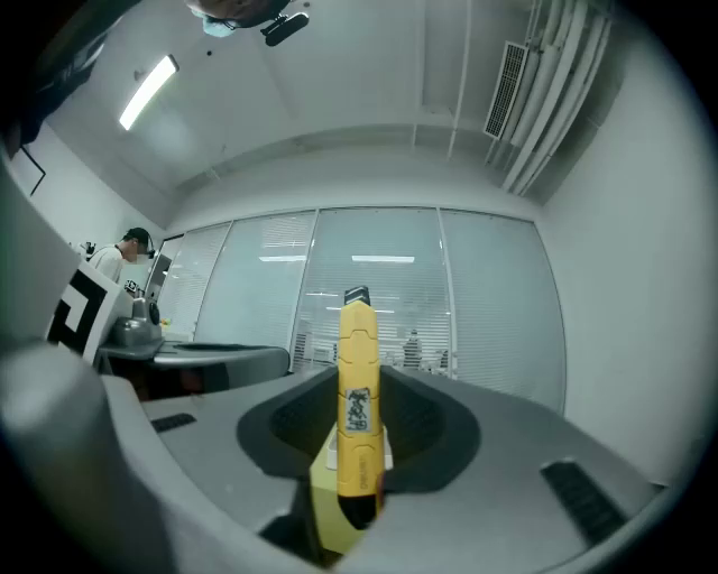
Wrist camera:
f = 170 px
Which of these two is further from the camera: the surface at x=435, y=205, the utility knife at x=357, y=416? Of the surface at x=435, y=205 and the utility knife at x=357, y=416, the camera is farther from the surface at x=435, y=205.
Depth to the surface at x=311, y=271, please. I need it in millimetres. From where the picture was taken, the surface at x=311, y=271 is about 1257 mm away.
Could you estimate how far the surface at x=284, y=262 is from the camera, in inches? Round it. Measured from the camera, the surface at x=284, y=262 is 52 in away.
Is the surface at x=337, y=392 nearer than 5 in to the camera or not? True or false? true
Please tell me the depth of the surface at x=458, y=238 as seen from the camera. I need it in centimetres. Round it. From the lens, the surface at x=458, y=238 is about 121 cm away.
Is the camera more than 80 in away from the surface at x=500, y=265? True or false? false
